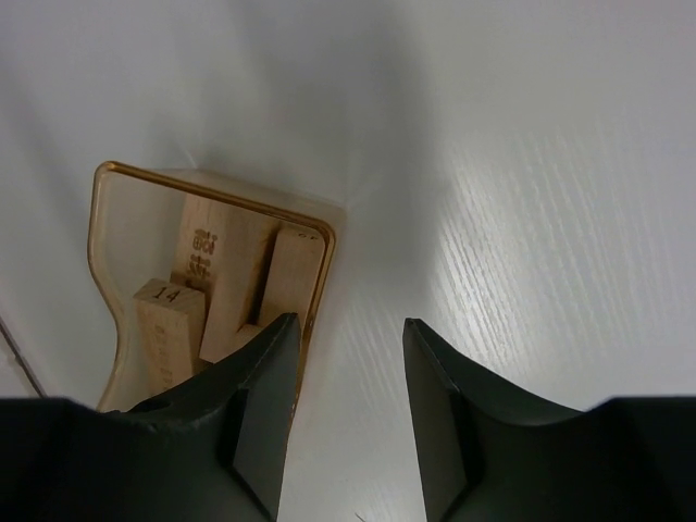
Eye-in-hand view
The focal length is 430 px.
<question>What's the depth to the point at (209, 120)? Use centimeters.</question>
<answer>19.1 cm.</answer>
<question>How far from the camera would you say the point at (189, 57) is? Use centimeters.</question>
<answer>18.5 cm.</answer>
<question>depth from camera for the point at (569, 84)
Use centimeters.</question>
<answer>17.4 cm.</answer>
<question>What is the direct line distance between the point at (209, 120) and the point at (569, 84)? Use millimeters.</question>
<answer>154 mm.</answer>
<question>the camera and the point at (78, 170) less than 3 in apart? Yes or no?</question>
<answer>No.</answer>
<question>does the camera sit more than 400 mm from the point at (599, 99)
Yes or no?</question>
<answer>No.</answer>
